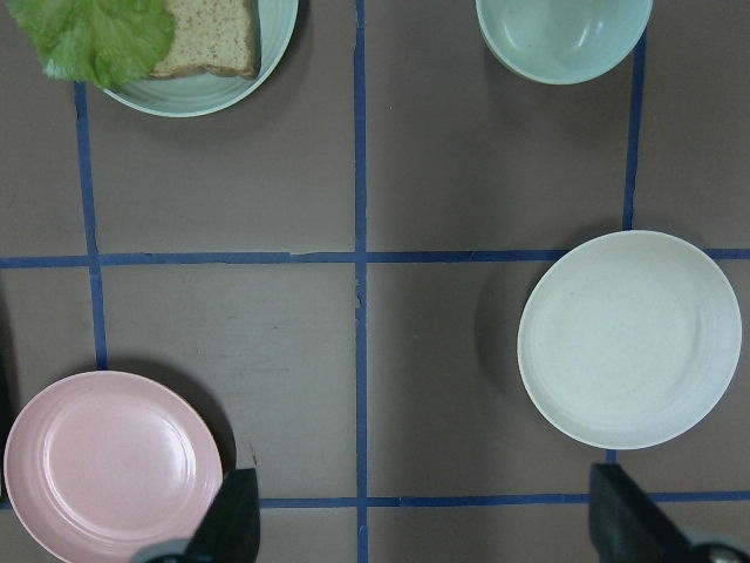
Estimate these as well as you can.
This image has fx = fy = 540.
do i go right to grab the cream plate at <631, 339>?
yep
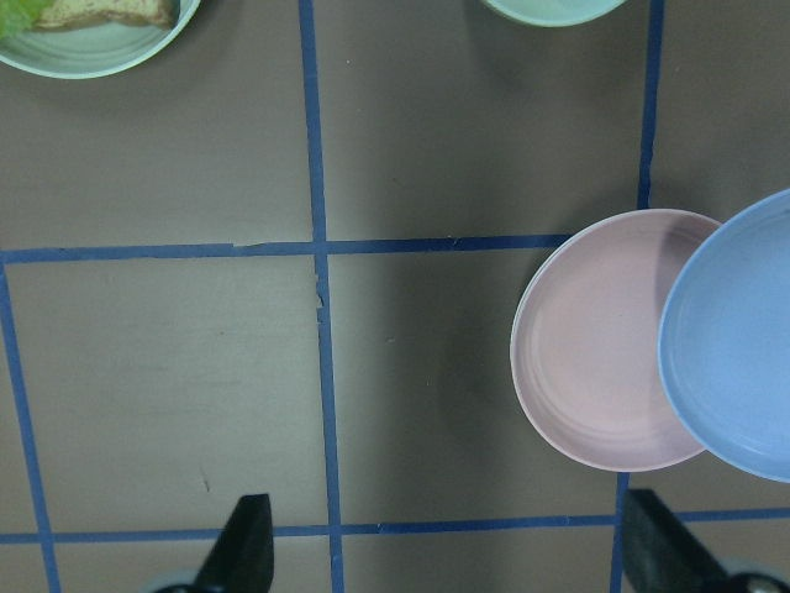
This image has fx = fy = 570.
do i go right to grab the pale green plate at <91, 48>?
nope
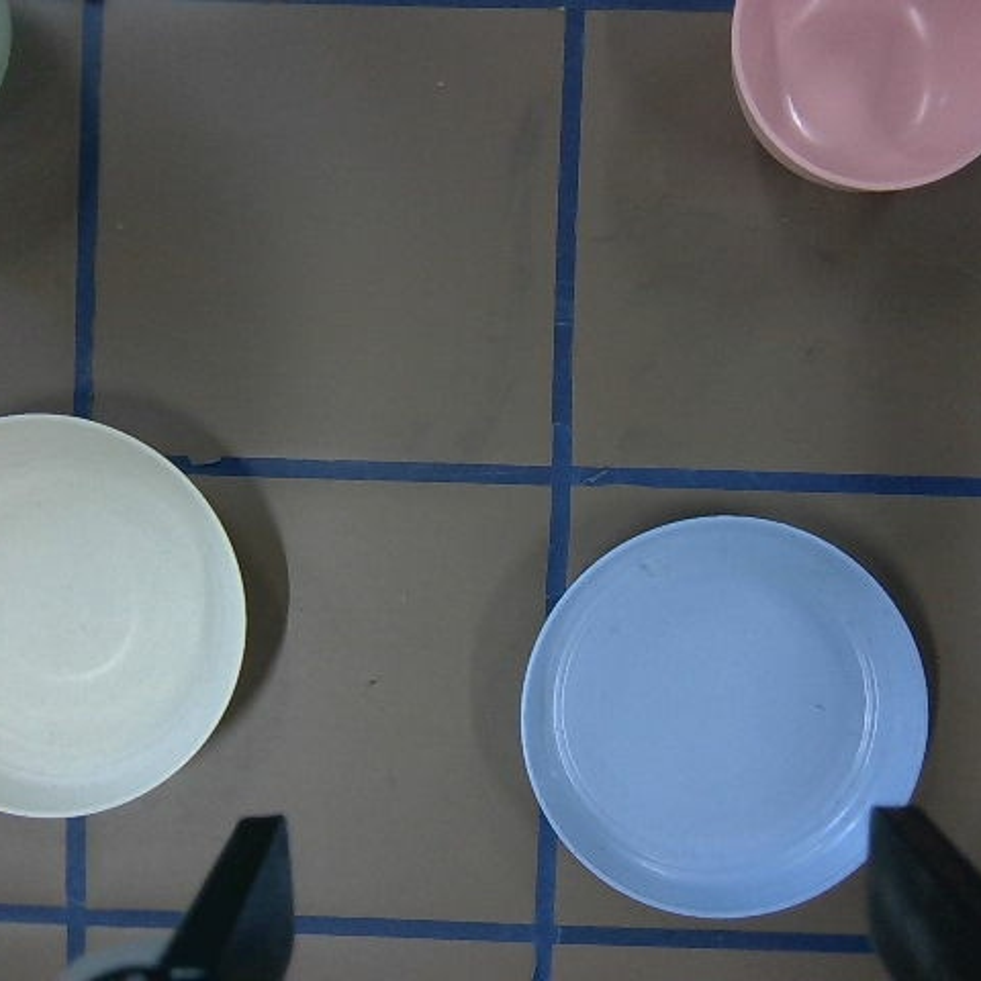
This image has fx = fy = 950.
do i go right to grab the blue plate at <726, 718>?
yep
